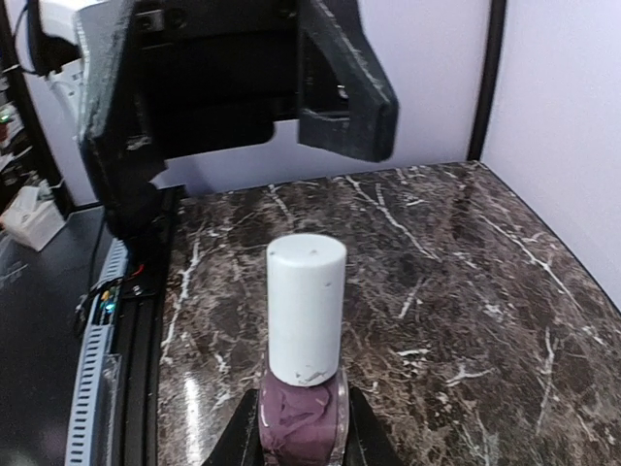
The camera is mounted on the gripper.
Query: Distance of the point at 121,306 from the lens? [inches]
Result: About 17.6in from the camera.
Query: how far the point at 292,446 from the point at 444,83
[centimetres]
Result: 79.0cm or so.
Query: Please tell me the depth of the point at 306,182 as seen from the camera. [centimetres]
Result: Roughly 68.3cm from the viewpoint.
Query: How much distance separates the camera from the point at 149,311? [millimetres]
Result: Looks like 442mm.
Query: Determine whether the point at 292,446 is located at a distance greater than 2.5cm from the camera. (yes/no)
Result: Yes
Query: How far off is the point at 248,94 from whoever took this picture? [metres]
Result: Looks like 0.121m.
